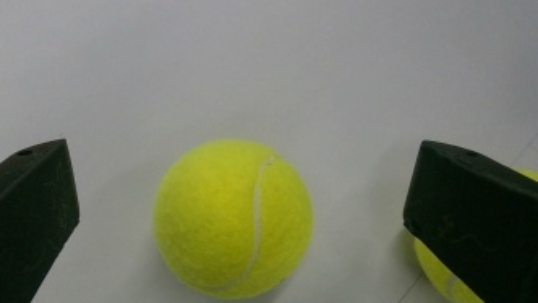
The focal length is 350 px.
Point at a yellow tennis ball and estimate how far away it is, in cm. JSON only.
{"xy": [234, 217], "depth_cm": 11.9}
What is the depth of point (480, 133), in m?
0.212
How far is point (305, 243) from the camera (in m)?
0.137
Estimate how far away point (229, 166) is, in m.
0.126
